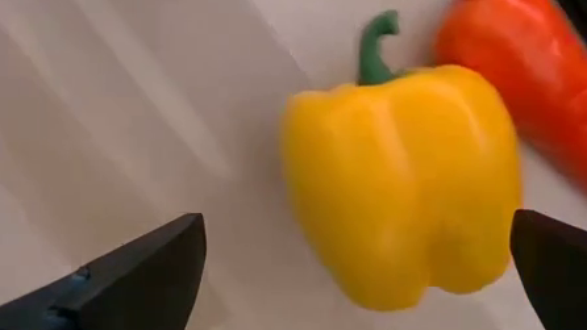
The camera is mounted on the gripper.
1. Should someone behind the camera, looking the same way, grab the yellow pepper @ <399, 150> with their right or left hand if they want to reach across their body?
left
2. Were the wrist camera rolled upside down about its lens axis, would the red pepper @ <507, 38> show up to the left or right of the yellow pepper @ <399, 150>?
left
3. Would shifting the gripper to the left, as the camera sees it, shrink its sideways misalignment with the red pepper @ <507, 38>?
no
